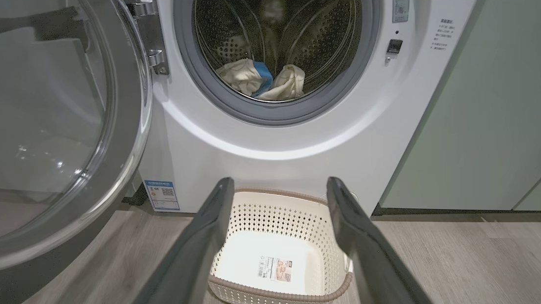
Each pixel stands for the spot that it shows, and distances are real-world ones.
For the log: distance between the spot at (87, 197) and the spot at (54, 213)? Tell me briefly.
=> Straight line: 3.6 centimeters.
For the log: distance between the spot at (136, 271) and the spot at (222, 75)? Tell me briefly.
=> Straight line: 48.7 centimeters.
For the log: distance between the spot at (516, 166) and the spot at (65, 176)? Tell me briefly.
=> Straight line: 88.1 centimeters.
How far is the spot at (294, 75) from me, looking through this camera? Tell me briefly.
=> Depth: 50.3 centimeters.
